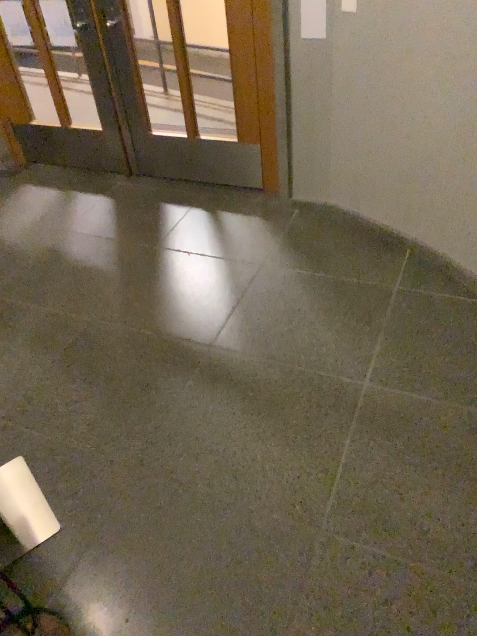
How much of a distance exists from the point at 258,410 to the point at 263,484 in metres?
0.34

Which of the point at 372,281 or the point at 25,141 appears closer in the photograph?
the point at 372,281

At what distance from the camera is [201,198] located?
3537 mm

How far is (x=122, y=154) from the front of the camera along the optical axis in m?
3.82

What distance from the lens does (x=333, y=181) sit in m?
3.12

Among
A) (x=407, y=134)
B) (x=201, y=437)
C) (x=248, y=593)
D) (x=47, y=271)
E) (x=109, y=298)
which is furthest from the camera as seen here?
(x=47, y=271)

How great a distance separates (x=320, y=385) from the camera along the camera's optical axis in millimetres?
2215

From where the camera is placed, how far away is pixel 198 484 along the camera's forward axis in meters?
1.91

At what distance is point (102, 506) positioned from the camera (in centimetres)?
188

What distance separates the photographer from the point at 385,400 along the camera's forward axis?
212cm

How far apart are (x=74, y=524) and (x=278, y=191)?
2.26m

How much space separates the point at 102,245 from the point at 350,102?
5.38 ft

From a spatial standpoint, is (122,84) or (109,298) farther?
(122,84)

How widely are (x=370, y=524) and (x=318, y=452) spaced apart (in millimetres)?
321

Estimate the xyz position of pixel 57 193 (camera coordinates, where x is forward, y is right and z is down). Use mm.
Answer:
(3799, -1300, -847)

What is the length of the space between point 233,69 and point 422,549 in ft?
8.76

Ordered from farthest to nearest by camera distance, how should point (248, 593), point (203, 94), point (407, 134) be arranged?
1. point (203, 94)
2. point (407, 134)
3. point (248, 593)

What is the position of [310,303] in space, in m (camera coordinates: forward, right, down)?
(2.62, 0.36, -0.04)

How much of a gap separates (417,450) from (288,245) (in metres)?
1.45

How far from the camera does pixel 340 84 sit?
2730 millimetres

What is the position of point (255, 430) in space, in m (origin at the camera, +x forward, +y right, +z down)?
(2.07, 0.07, 0.47)

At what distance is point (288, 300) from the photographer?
2650mm

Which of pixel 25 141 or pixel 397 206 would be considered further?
pixel 25 141
